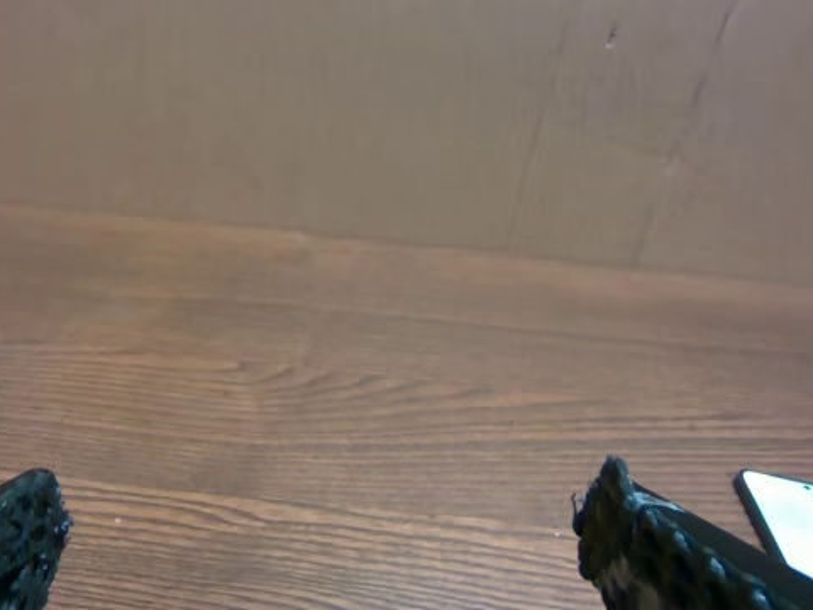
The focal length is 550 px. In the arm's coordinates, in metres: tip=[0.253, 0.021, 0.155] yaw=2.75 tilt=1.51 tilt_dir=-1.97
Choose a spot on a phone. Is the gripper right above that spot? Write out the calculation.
Phone: pixel (812, 517)
Where the gripper would land: below the picture
Error right in the picture ~ 0.288 m
Error up in the picture ~ 0.143 m
Picture right, in the arm's axes = (cos(yaw), sin(yaw)) = (cos(2.75), sin(2.75)) = (-0.924, 0.382)
Picture up, in the arm's axes = (-sin(yaw), cos(yaw)) = (-0.382, -0.924)
Move = error right * picture right + error up * picture up = 0.288 * (-0.924, 0.382) + 0.143 * (-0.382, -0.924) = (-0.321, -0.022) m
Target = tip + move = (0.253, 0.021) + (-0.321, -0.022) = (-0.068, -0.001) m
Length of the move = sqrt((-0.321)**2 + (-0.022)**2) = 0.322 m
Lined up (within 0.02 m)? 0.322 >= 0.02, so no
